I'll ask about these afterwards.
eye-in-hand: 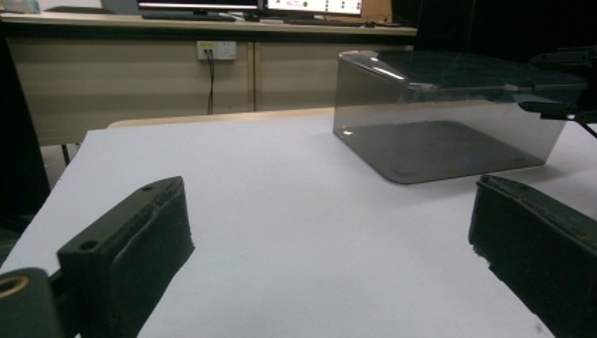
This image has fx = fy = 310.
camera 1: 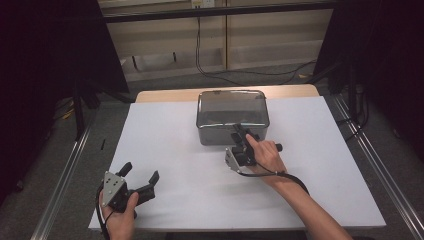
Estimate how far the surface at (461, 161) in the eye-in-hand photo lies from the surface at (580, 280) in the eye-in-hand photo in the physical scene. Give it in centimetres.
Just about 27.6cm.
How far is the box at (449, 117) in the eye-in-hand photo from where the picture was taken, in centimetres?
I'd say 28.1cm.
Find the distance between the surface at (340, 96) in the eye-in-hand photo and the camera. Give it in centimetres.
That's 38.6cm.
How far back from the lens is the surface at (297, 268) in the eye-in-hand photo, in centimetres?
About 20.6cm.
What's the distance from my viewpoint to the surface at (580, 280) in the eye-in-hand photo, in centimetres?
About 6.3cm.
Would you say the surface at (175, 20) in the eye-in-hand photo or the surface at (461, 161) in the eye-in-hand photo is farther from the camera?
That's the surface at (175, 20) in the eye-in-hand photo.
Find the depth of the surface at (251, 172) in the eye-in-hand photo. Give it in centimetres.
Roughly 31.8cm.
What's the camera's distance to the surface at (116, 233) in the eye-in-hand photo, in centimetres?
Estimated at 6.3cm.
